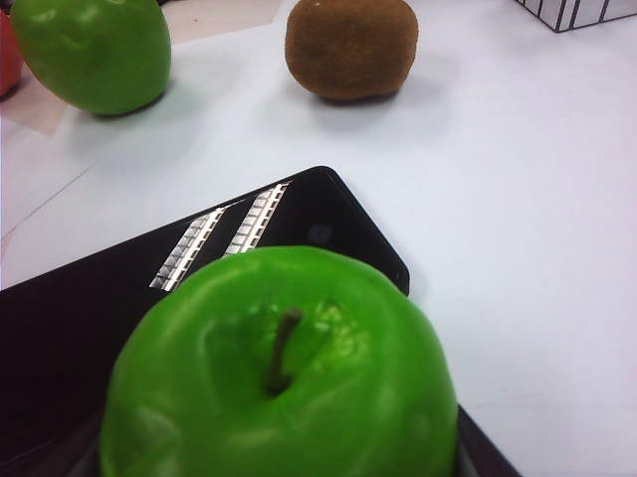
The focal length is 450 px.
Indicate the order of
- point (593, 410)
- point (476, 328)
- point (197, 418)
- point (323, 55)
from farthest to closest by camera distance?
point (323, 55)
point (476, 328)
point (593, 410)
point (197, 418)

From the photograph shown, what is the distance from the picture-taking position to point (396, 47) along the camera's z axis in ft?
0.737

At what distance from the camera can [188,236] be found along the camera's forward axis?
0.193m

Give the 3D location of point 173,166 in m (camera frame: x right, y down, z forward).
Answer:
(-0.080, -0.038, 0.242)

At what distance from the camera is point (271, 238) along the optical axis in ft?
0.609

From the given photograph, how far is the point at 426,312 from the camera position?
16.5cm

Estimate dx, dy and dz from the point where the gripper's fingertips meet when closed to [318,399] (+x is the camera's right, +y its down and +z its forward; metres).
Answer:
(0.008, -0.008, -0.015)

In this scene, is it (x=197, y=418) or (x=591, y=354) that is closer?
(x=197, y=418)

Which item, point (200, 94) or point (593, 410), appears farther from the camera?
point (200, 94)

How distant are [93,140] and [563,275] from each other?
0.842 feet

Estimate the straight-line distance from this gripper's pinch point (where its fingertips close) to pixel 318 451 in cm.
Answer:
2.4

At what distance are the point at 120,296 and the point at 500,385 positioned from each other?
0.141 metres

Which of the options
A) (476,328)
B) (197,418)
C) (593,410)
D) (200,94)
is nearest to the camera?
(197,418)

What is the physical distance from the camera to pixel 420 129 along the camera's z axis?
0.233 metres

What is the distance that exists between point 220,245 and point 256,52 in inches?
7.11

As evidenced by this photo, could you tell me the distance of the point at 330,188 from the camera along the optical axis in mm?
199

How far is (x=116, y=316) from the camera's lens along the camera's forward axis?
17.1 cm

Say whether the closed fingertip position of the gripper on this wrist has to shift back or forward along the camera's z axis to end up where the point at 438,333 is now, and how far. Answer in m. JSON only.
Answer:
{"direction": "forward", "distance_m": 0.064}

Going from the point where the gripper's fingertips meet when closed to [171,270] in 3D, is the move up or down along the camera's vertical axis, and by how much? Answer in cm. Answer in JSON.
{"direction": "up", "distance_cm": 2.4}

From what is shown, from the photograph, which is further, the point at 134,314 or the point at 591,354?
the point at 134,314

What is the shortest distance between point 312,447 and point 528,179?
6.58 inches

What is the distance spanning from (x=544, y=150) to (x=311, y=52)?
0.123m

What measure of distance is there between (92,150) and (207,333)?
0.217 m

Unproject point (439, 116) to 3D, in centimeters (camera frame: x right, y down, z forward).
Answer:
(6.0, -6.3, 23.8)

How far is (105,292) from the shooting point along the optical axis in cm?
17.9

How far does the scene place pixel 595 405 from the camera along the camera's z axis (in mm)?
137

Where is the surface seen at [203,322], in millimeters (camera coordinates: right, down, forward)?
(-24, 17, 90)
